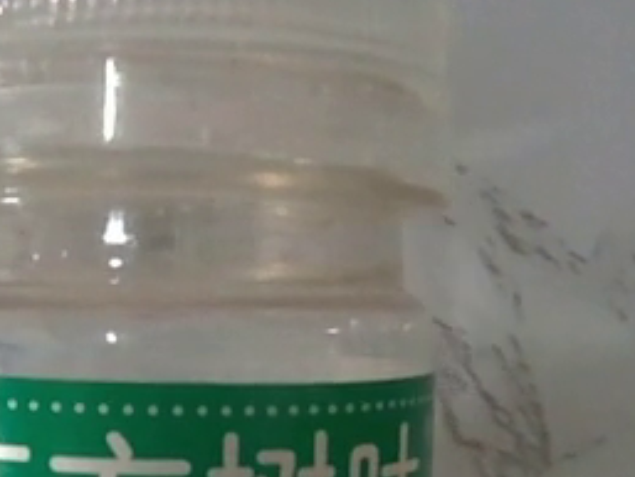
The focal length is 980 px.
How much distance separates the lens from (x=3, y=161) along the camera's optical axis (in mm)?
75

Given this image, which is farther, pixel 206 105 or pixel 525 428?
pixel 525 428

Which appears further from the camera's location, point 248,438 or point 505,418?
point 505,418

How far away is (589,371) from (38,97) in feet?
0.24

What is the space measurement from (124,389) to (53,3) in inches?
1.18

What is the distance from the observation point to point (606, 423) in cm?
11.9

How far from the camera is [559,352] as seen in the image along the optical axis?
0.382 ft

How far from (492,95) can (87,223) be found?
0.06m

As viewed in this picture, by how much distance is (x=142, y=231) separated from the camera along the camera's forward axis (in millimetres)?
75

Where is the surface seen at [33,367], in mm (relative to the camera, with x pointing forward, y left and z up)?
(68, 21, -9)

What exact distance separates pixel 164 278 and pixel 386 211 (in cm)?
2.4

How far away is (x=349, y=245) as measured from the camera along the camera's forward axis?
0.09 metres

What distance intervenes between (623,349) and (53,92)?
2.98 inches

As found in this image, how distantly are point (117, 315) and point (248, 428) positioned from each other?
0.01 meters

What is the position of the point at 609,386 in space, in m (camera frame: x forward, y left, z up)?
(0.119, -0.034, -0.018)

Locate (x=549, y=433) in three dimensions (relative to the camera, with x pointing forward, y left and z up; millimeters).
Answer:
(116, -27, -23)

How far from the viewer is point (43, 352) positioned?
0.07 m

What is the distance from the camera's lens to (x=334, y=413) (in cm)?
7.4

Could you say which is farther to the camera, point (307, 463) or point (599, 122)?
point (599, 122)

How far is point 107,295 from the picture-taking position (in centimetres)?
7.4

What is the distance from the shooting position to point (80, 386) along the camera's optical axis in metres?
0.07
